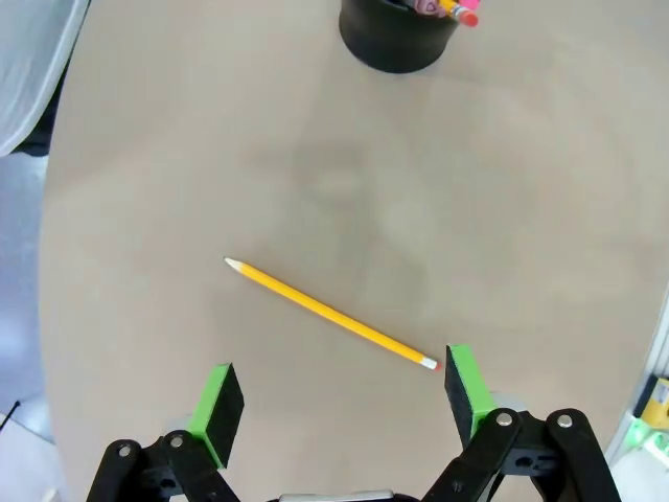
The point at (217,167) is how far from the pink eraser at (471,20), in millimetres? 200 millimetres
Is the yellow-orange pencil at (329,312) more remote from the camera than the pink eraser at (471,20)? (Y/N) Y
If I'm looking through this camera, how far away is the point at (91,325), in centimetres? 29 centimetres
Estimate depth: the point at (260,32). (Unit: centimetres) 25 centimetres
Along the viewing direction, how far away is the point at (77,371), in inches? 12 inches
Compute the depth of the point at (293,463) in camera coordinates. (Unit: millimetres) 307 millimetres
